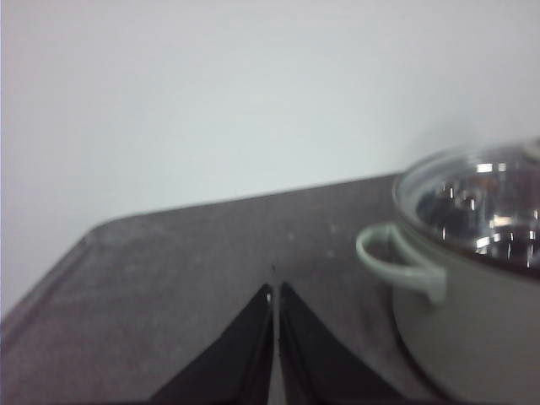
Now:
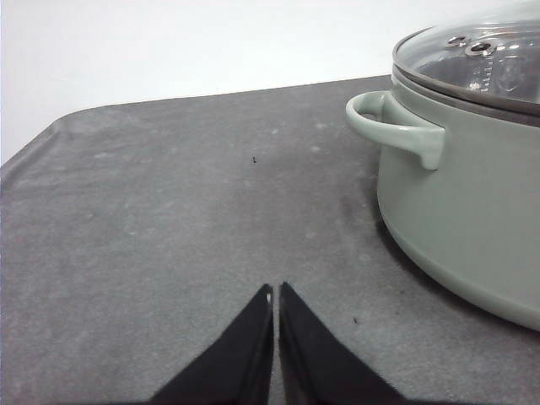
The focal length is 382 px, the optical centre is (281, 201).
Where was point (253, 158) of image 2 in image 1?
[272, 265]
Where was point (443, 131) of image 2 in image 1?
[444, 273]
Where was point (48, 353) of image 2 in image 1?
out of view
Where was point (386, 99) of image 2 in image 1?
[391, 234]
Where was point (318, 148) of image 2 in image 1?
[333, 253]
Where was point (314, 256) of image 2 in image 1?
hidden
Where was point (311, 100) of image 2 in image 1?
[323, 202]
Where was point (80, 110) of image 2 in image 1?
[110, 219]
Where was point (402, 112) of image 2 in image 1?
[406, 251]
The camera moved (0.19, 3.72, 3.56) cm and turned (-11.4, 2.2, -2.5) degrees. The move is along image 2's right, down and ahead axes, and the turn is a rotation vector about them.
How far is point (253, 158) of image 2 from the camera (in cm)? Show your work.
In image 1: (272, 265)
Lens distortion: small
Corrected for the turn = (272, 265) rotated by (11.4, -2.2, 2.5) degrees = (256, 188)
Disparity in y = 188 − 158 = 30 px
Pixels from centre = 188 − 201 = -13 px
Depth = (focal length × move down − pixels from centre × move ahead) / disparity = (382 × 3.72 − (-13) × 3.56) / 30 = (1421.04 − (-46.28)) / 30 = 1467.32 / 30 = 48.9 cm
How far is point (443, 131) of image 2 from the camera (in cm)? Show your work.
In image 1: (444, 273)
Lens distortion: small
Corrected for the turn = (444, 273) rotated by (11.4, -2.2, 2.5) degrees = (423, 202)
Disparity in y = 202 − 131 = 71 px
Pixels from centre = 202 − 201 = 1 px
Depth = (focal length × move down − pixels from centre × move ahead) / disparity = (382 × 3.72 − 1 × 3.56) / 71 = (1421.04 − 3.56) / 71 = 1417.48 / 71 = 20.0 cm
